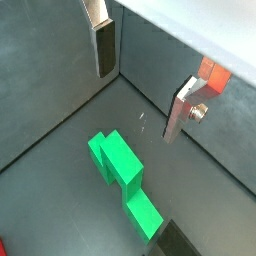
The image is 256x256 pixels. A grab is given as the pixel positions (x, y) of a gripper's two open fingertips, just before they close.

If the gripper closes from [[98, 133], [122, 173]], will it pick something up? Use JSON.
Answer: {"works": false, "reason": "finger_hits_object"}

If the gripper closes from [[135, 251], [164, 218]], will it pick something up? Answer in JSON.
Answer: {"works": false, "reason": "off_balance"}

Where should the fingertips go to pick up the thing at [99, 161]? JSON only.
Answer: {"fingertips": [[101, 188], [138, 150]]}

